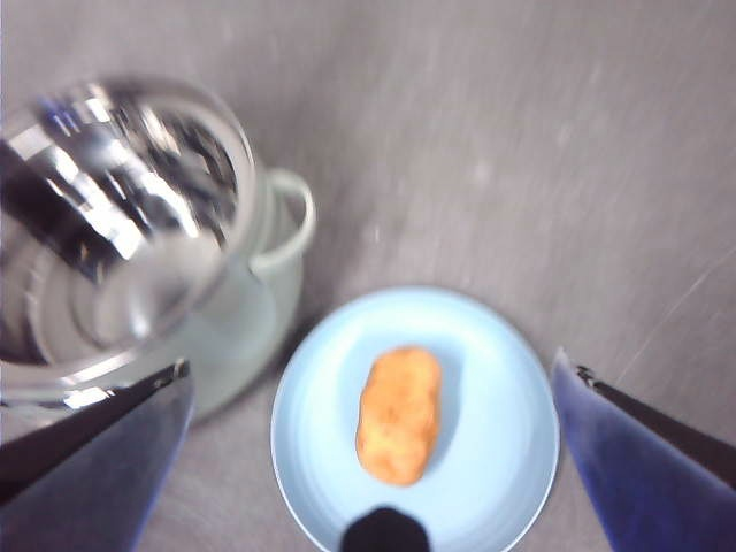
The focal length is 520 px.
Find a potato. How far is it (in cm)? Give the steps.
Position in the image: (399, 399)
Edges: (392, 483), (406, 348)
Span in pixels = √((406 − 392)² + (483 − 348)²) = 136 px
Actual span ≈ 8.7 cm
Distance = focal length × actual span / span in pixels = 520 × 8.7 / 136 = 33.3 cm
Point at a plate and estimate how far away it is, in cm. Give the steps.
Position in the image: (481, 491)
Edges: (415, 288), (415, 518)
Span in pixels = 518 − 288 = 230 px
Actual span ≈ 16.5 cm
Distance = focal length × actual span / span in pixels = 520 × 16.5 / 230 = 37.3 cm
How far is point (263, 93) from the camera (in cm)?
57.0
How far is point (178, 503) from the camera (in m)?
0.379
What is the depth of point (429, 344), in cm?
40.7
